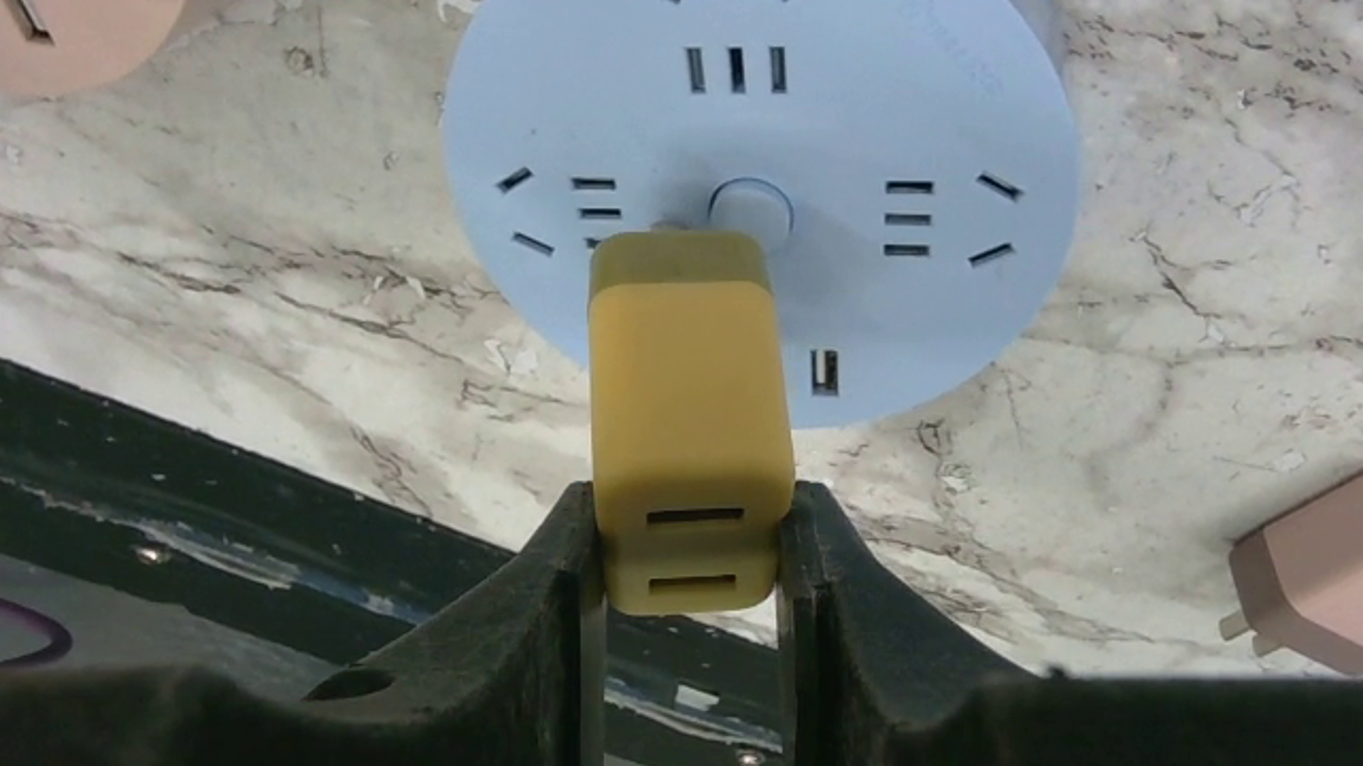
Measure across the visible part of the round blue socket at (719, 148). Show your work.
Real size ≈ 10.3 cm
Edge pixels: (445, 148), (1079, 148)
Apparent size = 1079 − 445 = 634 px
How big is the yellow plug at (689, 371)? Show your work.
Real size ≈ 5.5 cm
Edge pixels: (685, 229), (698, 612)
Apparent size = √((698 − 685)² + (612 − 229)²) = 383 px
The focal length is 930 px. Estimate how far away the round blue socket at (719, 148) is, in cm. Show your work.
Distance from the camera = focal length × real size ÷ apparent size = 930 × 10.3 ÷ 634 = 15.1 cm
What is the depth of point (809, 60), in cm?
13.6
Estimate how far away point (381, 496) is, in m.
0.290
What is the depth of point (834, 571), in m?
0.101
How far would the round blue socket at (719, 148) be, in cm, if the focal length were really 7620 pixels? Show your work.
Distance from the camera = focal length × real size ÷ apparent size = 7620 × 10.3 ÷ 634 = 123.8 cm
